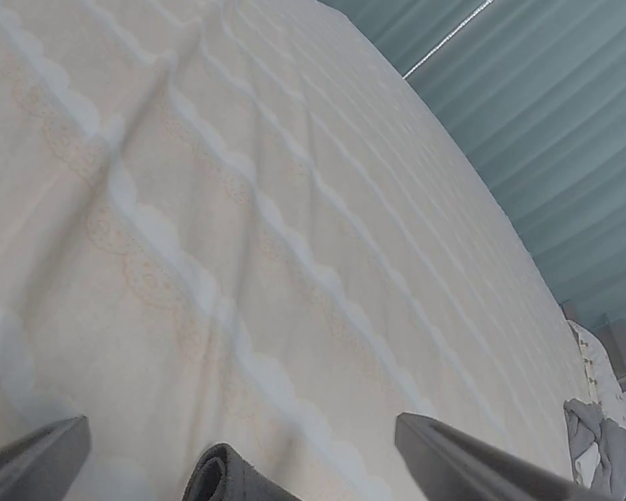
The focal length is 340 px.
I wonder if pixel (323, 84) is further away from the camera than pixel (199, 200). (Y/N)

Y.

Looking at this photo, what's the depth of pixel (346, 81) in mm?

499 mm.

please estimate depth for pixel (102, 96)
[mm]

144 mm.

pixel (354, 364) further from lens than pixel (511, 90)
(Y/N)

N.

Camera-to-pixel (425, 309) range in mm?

286 mm.

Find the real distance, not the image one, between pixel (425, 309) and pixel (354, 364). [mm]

123 mm.

